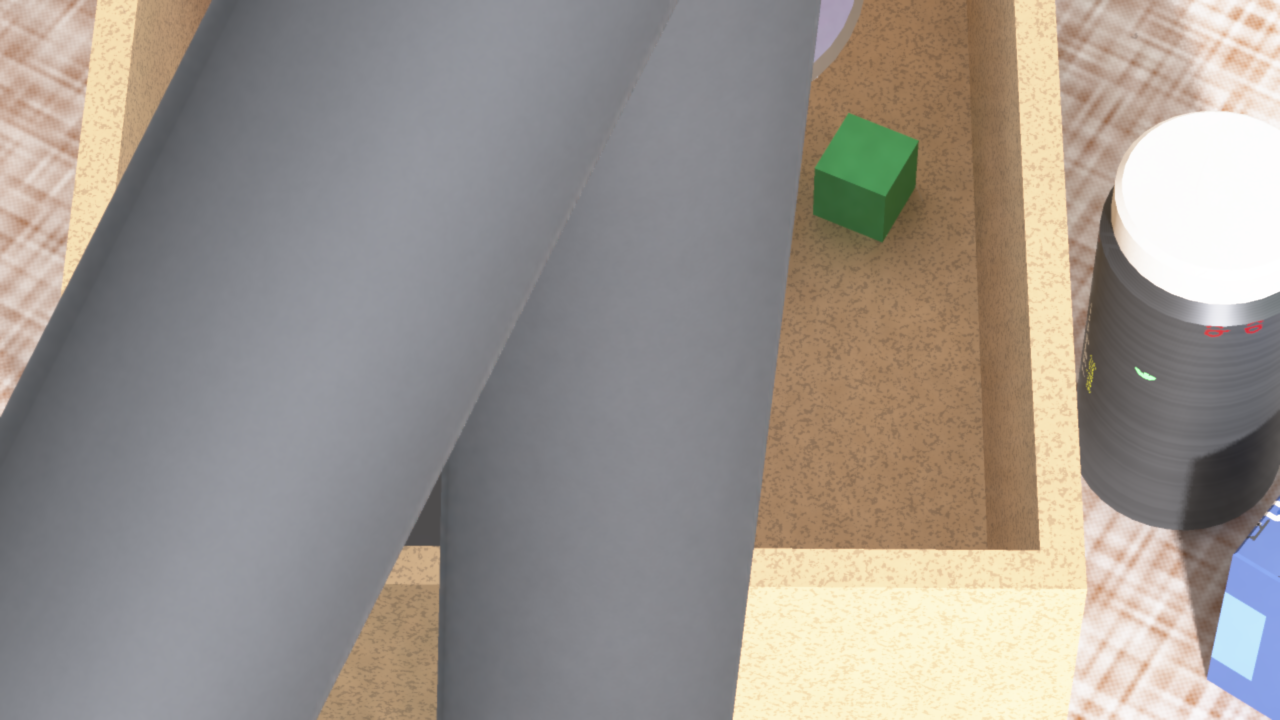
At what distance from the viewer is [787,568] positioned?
0.951 m

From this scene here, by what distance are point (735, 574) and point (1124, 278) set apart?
40.0 centimetres

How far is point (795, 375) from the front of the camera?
3.887 feet

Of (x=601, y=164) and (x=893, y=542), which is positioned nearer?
(x=601, y=164)

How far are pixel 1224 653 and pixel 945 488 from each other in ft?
0.337

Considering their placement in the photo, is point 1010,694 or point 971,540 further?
point 971,540

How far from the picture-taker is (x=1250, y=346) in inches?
42.16

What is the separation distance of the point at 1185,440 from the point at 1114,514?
5.7cm

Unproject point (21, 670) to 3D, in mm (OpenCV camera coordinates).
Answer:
(-80, 40, 504)

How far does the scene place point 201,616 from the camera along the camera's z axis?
505 millimetres

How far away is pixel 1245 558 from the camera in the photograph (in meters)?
1.066

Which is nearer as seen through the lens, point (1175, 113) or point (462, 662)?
point (462, 662)

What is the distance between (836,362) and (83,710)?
69.9 centimetres

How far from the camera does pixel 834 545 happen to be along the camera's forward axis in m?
1.150

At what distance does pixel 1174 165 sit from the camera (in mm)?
1066

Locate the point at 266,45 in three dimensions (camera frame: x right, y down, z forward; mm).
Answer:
(-49, -41, 511)

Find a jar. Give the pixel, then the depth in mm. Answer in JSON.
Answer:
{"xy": [1186, 326], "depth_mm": 1063}

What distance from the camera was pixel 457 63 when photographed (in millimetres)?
507
